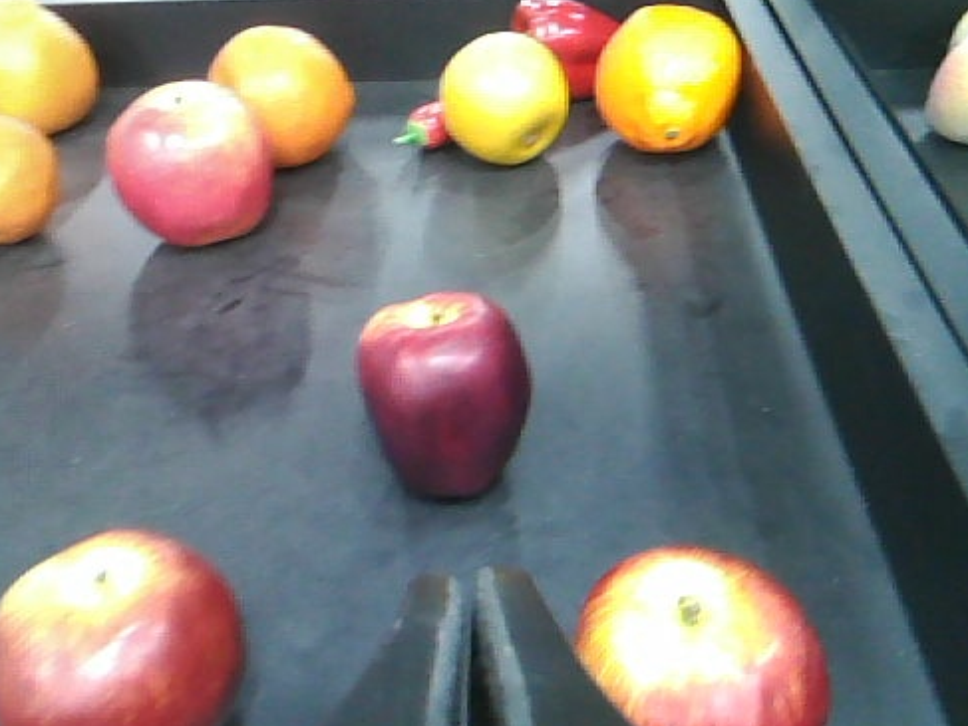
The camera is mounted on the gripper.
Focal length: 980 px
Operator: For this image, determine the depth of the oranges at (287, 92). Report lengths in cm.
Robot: Somewhere near 65.4 centimeters.
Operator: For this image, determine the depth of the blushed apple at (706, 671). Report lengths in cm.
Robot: Somewhere near 27.5 centimeters.
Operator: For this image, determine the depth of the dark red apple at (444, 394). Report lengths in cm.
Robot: Somewhere near 39.2 centimeters.
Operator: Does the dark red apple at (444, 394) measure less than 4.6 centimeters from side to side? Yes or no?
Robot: No
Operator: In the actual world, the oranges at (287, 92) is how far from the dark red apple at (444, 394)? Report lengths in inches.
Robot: I'd say 13.7 inches.
